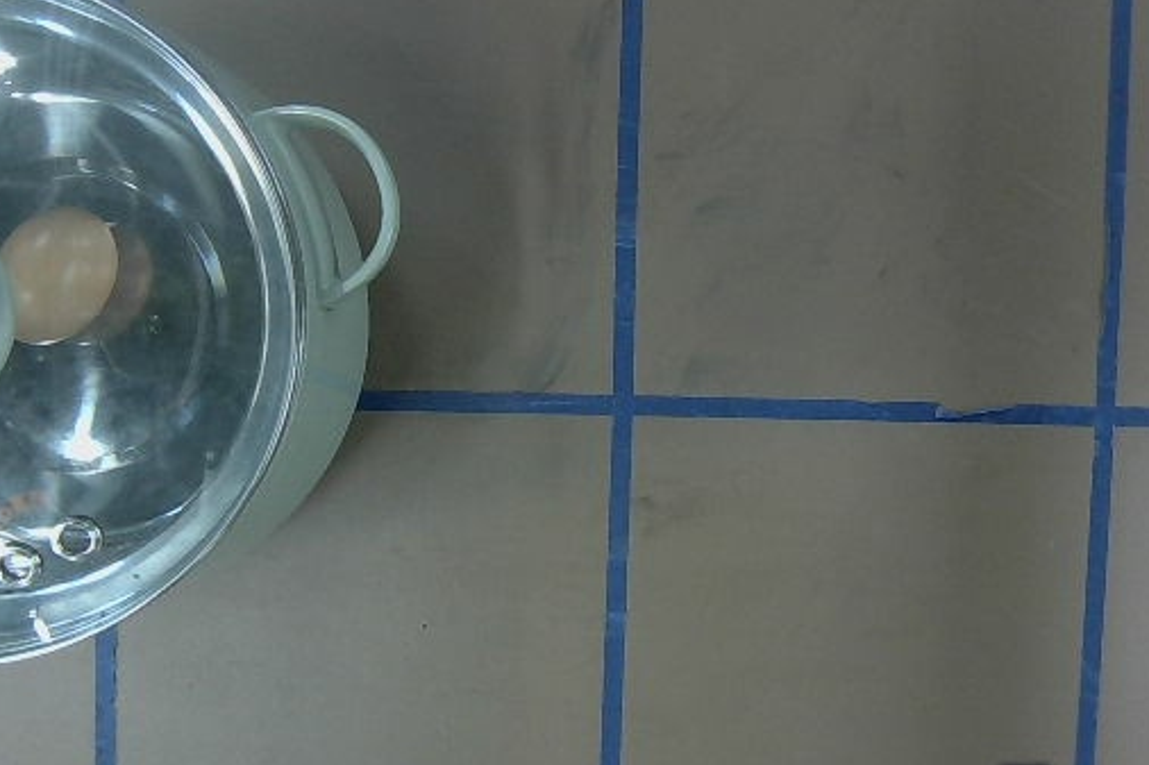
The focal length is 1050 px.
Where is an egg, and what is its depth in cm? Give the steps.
Position in the image: (60, 257)
Opposite edges: (50, 209), (75, 333)
Size in pixels = √((75 − 50)² + (333 − 209)²) = 126 px
True size ≈ 5.2 cm
Distance = focal length × true size ÷ size in pixels = 1050 × 5.2 ÷ 126 = 43.3 cm
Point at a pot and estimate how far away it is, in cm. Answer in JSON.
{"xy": [114, 275], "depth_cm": 42.5}
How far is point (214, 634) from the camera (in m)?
0.505
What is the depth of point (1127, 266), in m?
0.510
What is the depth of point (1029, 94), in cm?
50.4
